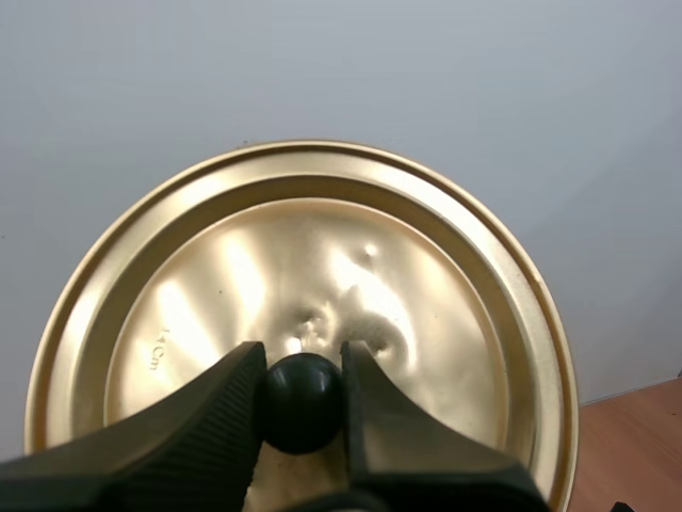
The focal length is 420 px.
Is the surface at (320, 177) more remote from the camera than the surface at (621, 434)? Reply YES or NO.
NO
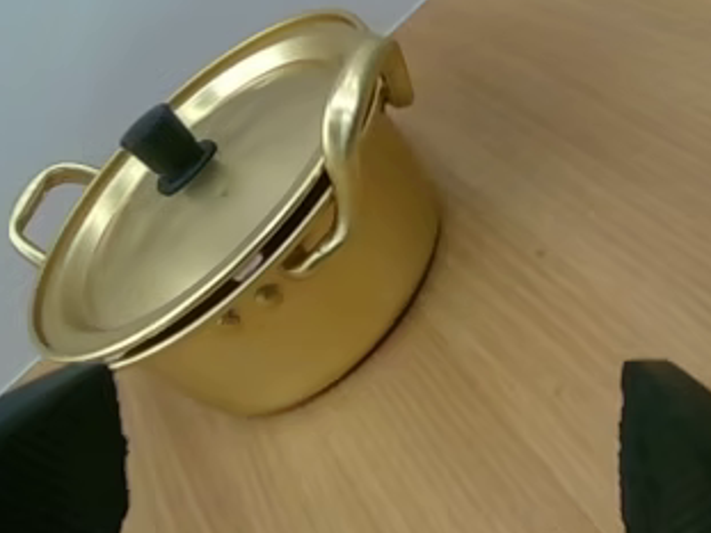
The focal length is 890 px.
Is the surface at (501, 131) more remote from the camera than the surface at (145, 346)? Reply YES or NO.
YES
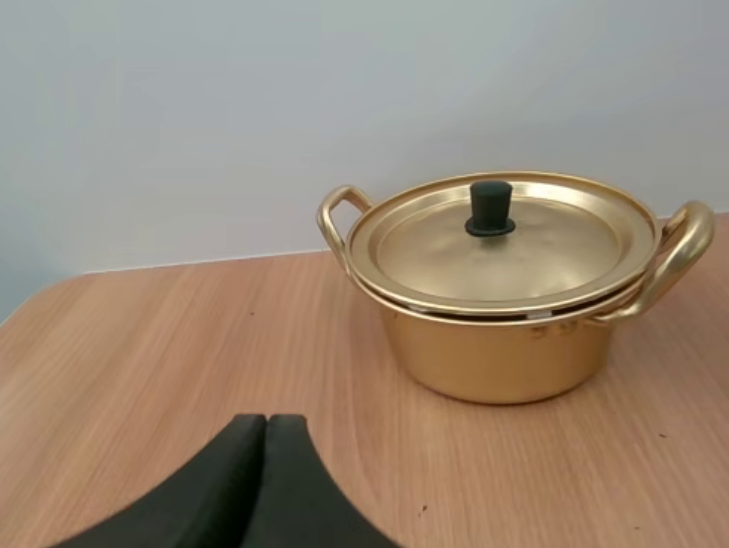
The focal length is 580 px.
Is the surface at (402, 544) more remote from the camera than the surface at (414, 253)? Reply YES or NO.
NO
